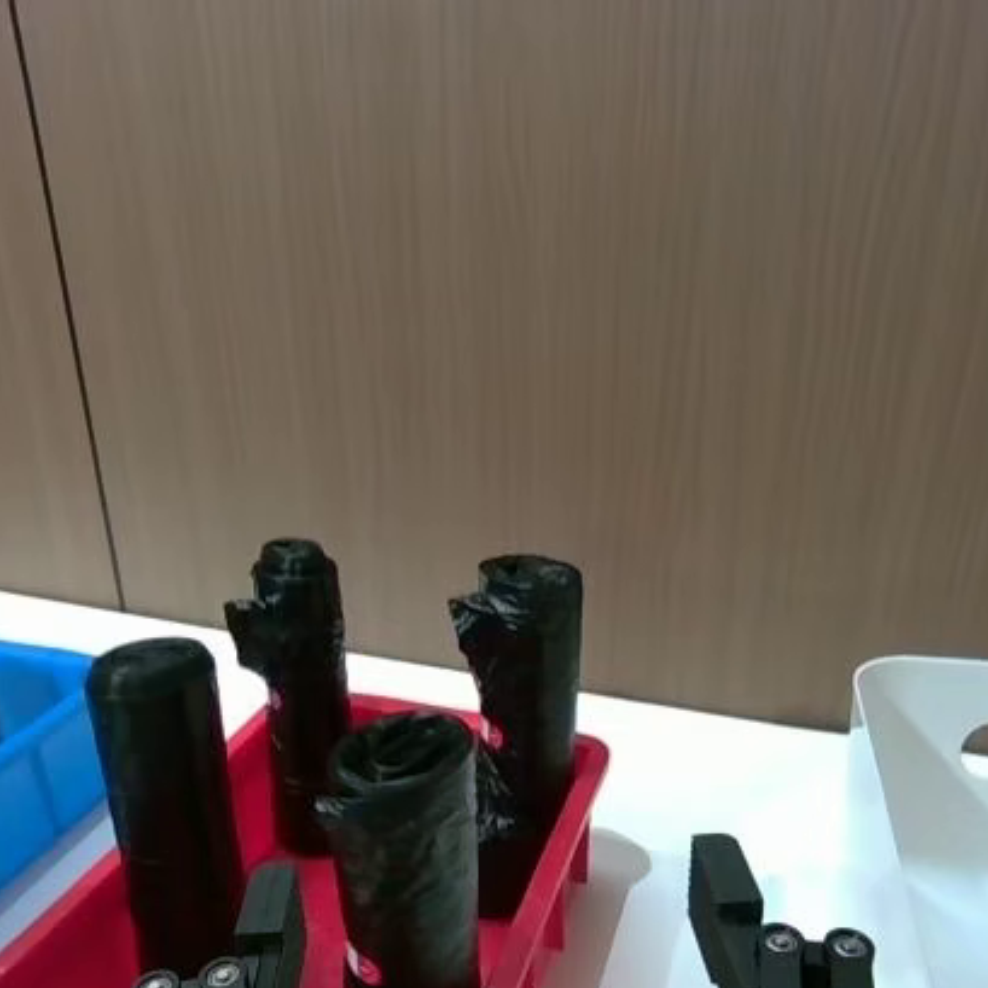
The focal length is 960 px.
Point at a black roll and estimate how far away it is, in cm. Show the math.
Location: (153, 701)
Edges: (111, 816), (228, 799)
Apparent size = √((228 - 111)² + (816 - 799)²) = 118 px
Physical size ≈ 4.2 cm
Depth = focal length · physical size / apparent size = 960 · 4.2 / 118 = 34.2 cm
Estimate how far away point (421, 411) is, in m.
0.608
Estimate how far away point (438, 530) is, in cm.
63.8
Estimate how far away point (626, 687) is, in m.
0.635
